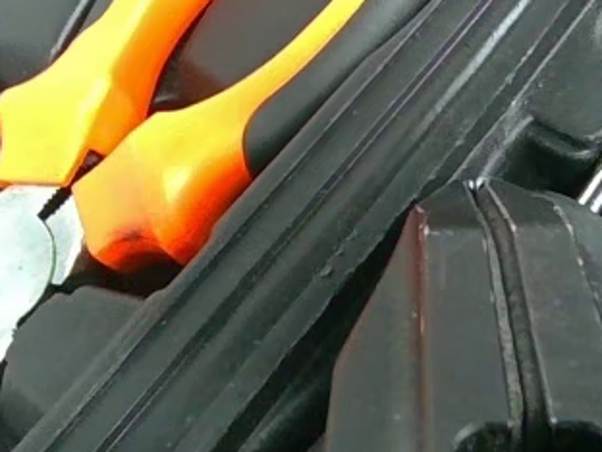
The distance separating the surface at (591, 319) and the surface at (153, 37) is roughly 8.9 centimeters.
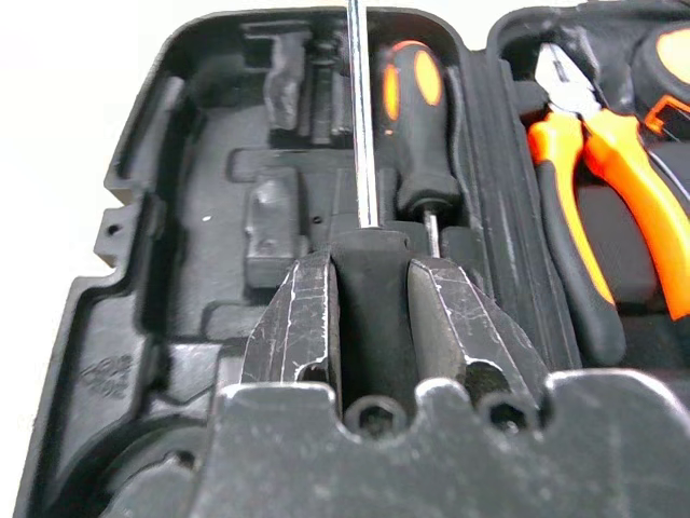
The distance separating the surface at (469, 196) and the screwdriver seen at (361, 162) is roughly 7.0 centimeters.
